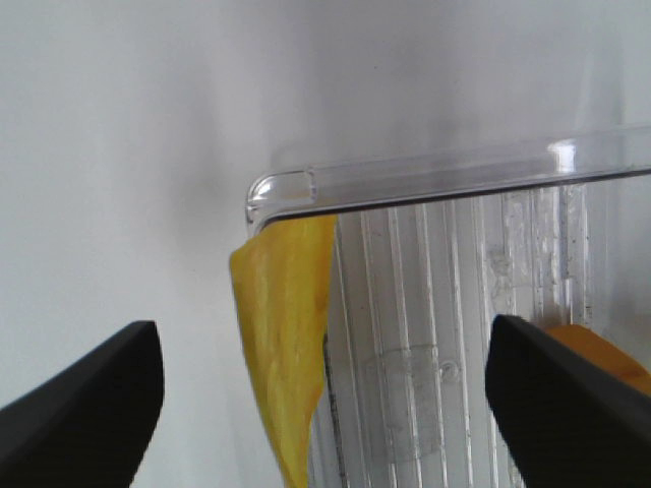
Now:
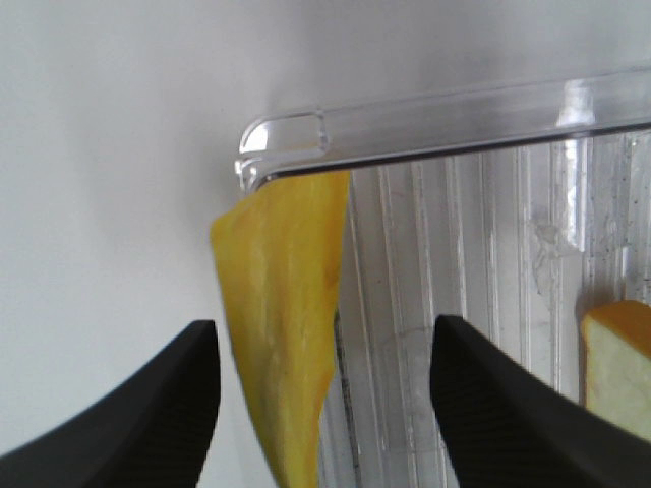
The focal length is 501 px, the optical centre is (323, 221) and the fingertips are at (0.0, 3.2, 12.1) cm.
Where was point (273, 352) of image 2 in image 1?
[272, 359]
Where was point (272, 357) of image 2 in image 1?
[272, 362]
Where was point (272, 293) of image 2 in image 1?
[272, 314]
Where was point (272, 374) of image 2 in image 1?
[271, 376]
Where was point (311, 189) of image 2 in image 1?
[305, 230]
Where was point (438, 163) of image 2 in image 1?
[409, 209]
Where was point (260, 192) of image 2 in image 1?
[264, 232]
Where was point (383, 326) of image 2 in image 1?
[366, 347]
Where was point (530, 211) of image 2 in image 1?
[486, 249]
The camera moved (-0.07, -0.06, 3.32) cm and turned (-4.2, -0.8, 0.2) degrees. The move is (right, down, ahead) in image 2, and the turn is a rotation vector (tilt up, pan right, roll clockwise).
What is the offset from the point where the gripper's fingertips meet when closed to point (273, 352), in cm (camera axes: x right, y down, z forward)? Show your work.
Match in image 1: (272, 359)
Lens distortion: small
Without the rotation = (272, 359) rotated by (4.2, 0.8, -0.2) degrees = (280, 320)
Shift in y = 320 - 352 = -32 px
Pixels from centre = 320 - 221 = 99 px
Depth = (focal length * move down - pixels from centre * move ahead) / shift = (501 * (-0.06) - 99 * 3.32) / (-32) = (-30.06 - 328.68) / (-32) = -358.74 / (-32) = 11.2 cm
Right of the camera = (x - centre x) * depth / focal length = (273 - 323) * 11.2 / 501 = -1.1 cm
Down from the camera = (y - centre y) * depth / focal length = (352 - 221) * 11.2 / 501 = 2.9 cm
From the fingertips = (right, down, depth) - fingertips = (-1.1, 2.9, 11.2) - (0.0, 3.2, 12.1) = (-1.1, -0.3, -0.9) cm
If I closed now, would that point be between the fingertips? yes
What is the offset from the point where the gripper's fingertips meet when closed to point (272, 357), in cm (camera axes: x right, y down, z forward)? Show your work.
Match in image 1: (272, 362)
Lens distortion: small
Without the rotation = (272, 362) rotated by (4.2, 0.8, -0.2) degrees = (280, 323)
Shift in y = 323 - 357 = -34 px
Pixels from centre = 323 - 221 = 102 px
Depth = (focal length * move down - pixels from centre * move ahead) / shift = (501 * (-0.06) - 102 * 3.32) / (-34) = (-30.06 - 338.64) / (-34) = -368.7 / (-34) = 10.8 cm
Right of the camera = (x - centre x) * depth / focal length = (272 - 323) * 10.8 / 501 = -1.1 cm
Down from the camera = (y - centre y) * depth / focal length = (357 - 221) * 10.8 / 501 = 2.9 cm
From the fingertips = (right, down, depth) - fingertips = (-1.1, 2.9, 10.8) - (0.0, 3.2, 12.1) = (-1.1, -0.3, -1.3) cm
If I closed now, would that point be between the fingertips? yes
